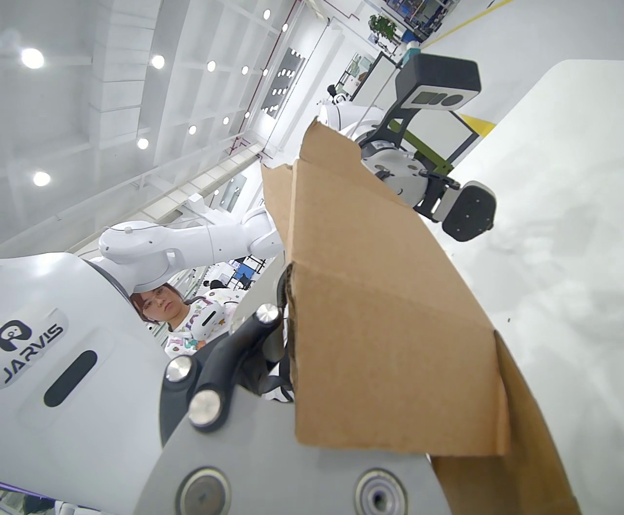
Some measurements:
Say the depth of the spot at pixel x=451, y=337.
approx. 3 inches
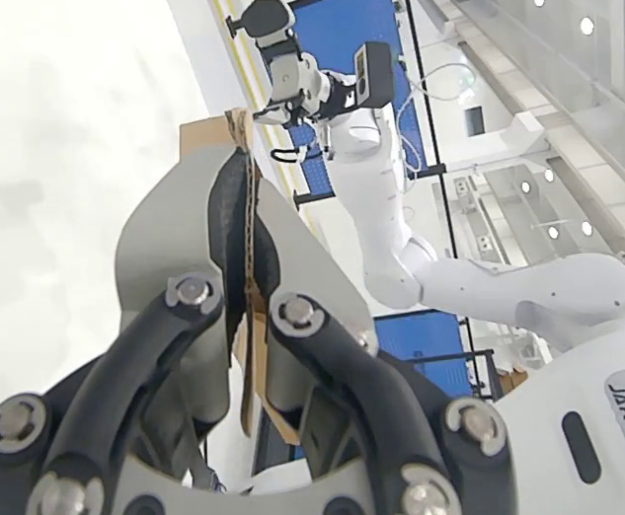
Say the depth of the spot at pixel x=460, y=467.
approx. 3 inches
